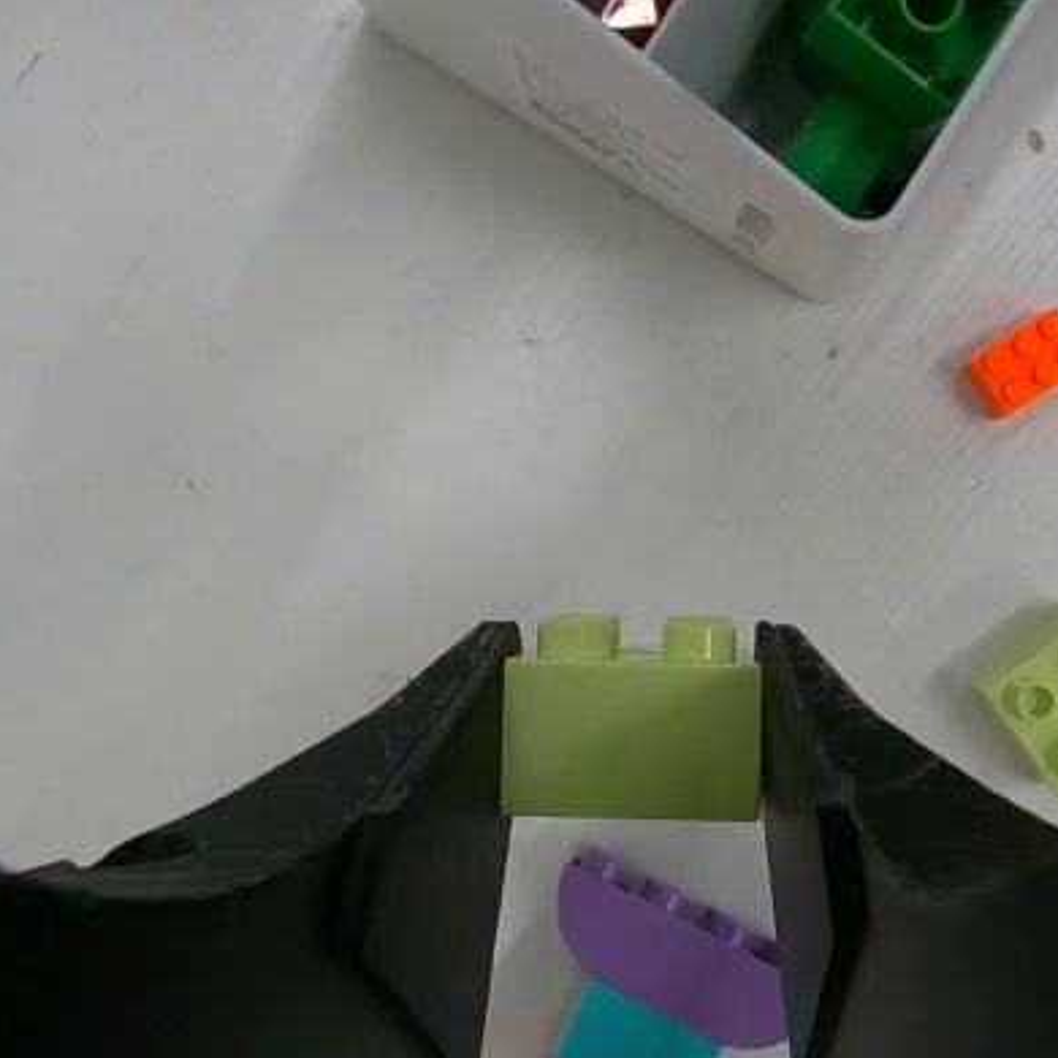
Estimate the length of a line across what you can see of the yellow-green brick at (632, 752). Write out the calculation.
Physical size ≈ 2.0 cm
Edges: (632, 652), (632, 817)
Size in the image = 817 − 652 = 165 px
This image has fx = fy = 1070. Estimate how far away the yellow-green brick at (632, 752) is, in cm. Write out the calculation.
Distance from the camera = focal length × physical size / size in the image = 1070 × 2.0 / 165 = 13.0 cm
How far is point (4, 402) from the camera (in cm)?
26.8
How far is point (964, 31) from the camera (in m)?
0.21
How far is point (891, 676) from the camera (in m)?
0.26
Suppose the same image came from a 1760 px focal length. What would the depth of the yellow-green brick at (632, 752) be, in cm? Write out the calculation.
Distance from the camera = focal length × physical size / size in the image = 1760 × 2.0 / 165 = 21.3 cm
